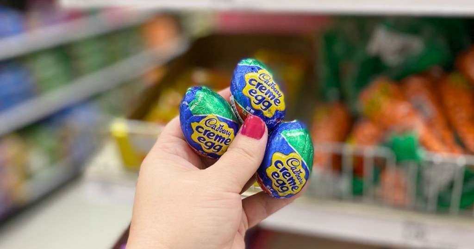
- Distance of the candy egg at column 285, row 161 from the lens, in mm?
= 407
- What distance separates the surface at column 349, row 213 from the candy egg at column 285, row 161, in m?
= 0.218
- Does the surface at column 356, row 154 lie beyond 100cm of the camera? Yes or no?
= no
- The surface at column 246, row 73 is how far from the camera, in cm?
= 41.2
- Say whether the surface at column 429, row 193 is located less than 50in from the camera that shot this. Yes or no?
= yes
